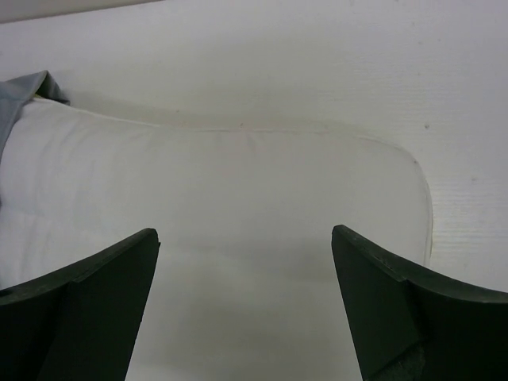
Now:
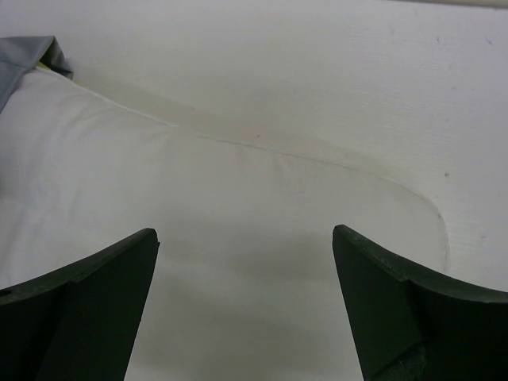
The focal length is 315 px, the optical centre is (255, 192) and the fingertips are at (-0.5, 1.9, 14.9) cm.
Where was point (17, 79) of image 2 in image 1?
[18, 111]
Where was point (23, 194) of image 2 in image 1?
[33, 207]
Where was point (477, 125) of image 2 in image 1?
[449, 73]
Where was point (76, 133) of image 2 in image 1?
[73, 146]
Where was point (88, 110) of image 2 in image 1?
[80, 126]
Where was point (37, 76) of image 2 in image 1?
[35, 106]
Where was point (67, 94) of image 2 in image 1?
[61, 115]
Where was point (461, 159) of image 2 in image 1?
[439, 110]
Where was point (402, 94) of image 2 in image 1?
[371, 58]
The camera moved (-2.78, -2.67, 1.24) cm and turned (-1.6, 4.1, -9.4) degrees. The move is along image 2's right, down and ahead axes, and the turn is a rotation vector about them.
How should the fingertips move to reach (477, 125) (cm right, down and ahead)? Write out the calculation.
Match in image 1: (449, 73)
Lens distortion: small
Corrected for the turn = (449, 73) rotated by (1.6, -4.1, 9.4) degrees = (438, 99)
Shift in x = 438 − 477 = -39 px
Pixels from centre = 438 − 255 = 183 px
Depth = (focal length × move right − pixels from centre × move ahead) / shift = (315 × (-2.78) − 183 × 1.24) / (-39) = (-875.7 − 226.92) / (-39) = -1102.62 / (-39) = 28.3 cm
Right of the camera ≈ 20.3 cm
Down from the camera ≈ -6.2 cm
From the fingertips = (right, down, depth) − fingertips = (20.3, -6.2, 28.3) − (-0.5, 1.9, 14.9) = (20.8, -8.1, 13.4) cm
Between the fingers? no
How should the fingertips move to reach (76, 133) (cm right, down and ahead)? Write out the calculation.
Match in image 1: (73, 146)
Lens distortion: small
Corrected for the turn = (73, 146) rotated by (1.6, -4.1, 9.4) degrees = (52, 102)
Shift in y = 102 − 133 = -31 px
Pixels from centre = 102 − 192 = -90 px
Depth = (focal length × move down − pixels from centre × move ahead) / shift = (315 × (-2.67) − (-90) × 1.24) / (-31) = (-841.05 − (-111.6)) / (-31) = -729.45 / (-31) = 23.5 cm
Right of the camera ≈ -13.5 cm
Down from the camera ≈ -4.5 cm
From the fingertips = (right, down, depth) − fingertips = (-13.5, -4.5, 23.5) − (-0.5, 1.9, 14.9) = (-13.0, -6.4, 8.6) cm
Between the fingers? no
